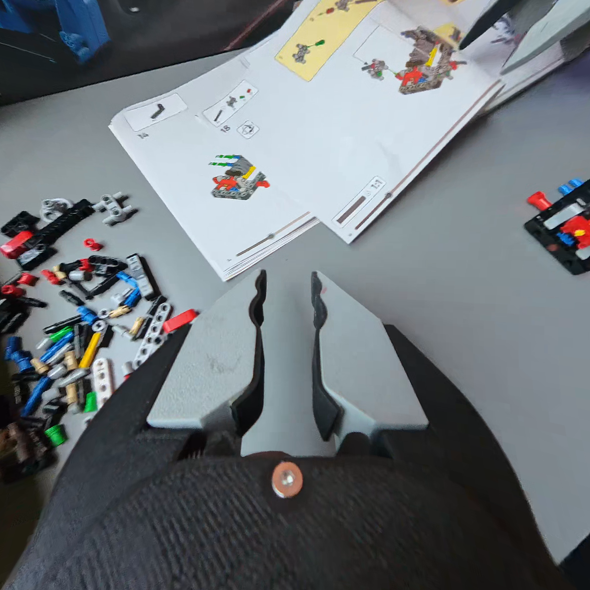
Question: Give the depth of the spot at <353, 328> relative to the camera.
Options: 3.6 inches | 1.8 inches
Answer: 3.6 inches

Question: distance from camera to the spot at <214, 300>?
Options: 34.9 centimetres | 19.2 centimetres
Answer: 19.2 centimetres

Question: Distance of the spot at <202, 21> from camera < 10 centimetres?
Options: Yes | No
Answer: No

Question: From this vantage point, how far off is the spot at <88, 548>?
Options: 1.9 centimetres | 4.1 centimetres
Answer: 4.1 centimetres

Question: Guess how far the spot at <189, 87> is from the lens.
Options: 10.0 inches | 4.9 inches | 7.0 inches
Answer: 10.0 inches

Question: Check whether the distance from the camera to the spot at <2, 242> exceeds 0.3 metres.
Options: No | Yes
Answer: No

